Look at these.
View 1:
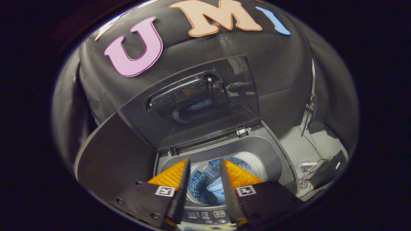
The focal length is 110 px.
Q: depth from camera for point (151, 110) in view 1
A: 240 mm
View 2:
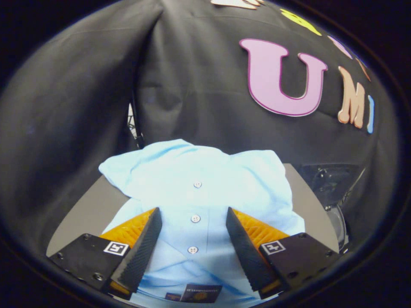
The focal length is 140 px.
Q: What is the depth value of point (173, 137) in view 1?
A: 306 mm
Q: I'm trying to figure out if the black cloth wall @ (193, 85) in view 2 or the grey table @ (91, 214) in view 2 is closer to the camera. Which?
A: the grey table
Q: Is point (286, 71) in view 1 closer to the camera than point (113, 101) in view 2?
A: no
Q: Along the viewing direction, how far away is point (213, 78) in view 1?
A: 214 mm
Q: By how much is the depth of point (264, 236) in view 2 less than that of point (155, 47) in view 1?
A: 182 mm
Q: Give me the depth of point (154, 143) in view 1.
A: 312 mm
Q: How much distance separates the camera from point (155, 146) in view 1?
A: 322 mm
